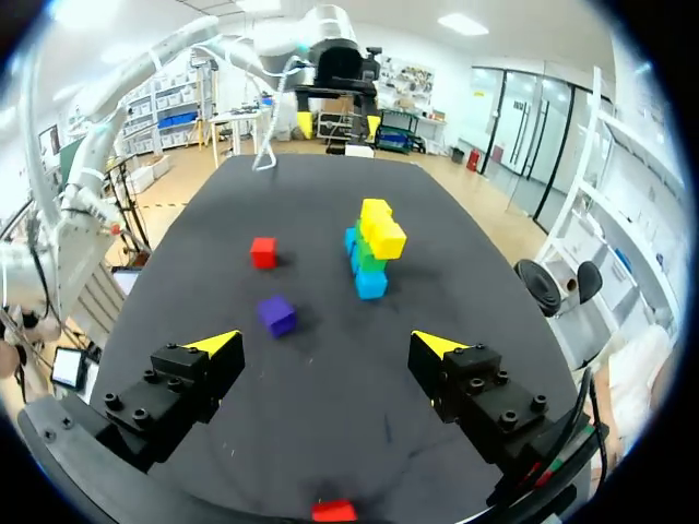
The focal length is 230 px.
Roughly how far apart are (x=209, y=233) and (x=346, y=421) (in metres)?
0.355

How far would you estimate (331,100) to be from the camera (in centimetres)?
324.1

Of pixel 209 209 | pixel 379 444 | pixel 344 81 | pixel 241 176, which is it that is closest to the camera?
pixel 379 444

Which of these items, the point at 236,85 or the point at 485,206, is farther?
the point at 236,85

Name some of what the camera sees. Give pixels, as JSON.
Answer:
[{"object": "red cube", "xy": [333, 509]}]

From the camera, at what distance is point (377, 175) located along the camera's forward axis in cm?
62.8

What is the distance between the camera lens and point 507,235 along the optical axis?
6.739ft

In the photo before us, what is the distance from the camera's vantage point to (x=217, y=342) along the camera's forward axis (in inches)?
3.28

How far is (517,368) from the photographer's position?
208mm

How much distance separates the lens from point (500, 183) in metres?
3.358

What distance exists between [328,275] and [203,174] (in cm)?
286.7

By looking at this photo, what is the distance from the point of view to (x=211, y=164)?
268.7 centimetres

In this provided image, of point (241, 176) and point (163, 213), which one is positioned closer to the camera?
point (241, 176)

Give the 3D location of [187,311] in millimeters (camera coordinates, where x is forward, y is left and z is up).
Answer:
(240, 184, -72)

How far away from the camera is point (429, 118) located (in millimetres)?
3827

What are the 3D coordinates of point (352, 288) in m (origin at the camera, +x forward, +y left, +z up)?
(0.303, -0.023, -0.046)

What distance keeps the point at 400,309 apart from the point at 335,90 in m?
0.346

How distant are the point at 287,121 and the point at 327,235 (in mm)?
4135
